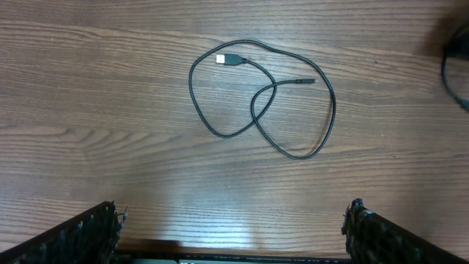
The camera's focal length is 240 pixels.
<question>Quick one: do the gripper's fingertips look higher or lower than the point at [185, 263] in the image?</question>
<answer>higher</answer>
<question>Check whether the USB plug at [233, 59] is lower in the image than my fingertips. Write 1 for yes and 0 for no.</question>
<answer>0</answer>
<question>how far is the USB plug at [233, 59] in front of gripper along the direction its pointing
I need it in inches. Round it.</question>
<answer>12</answer>
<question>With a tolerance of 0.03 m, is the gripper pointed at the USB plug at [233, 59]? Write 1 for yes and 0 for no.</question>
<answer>1</answer>
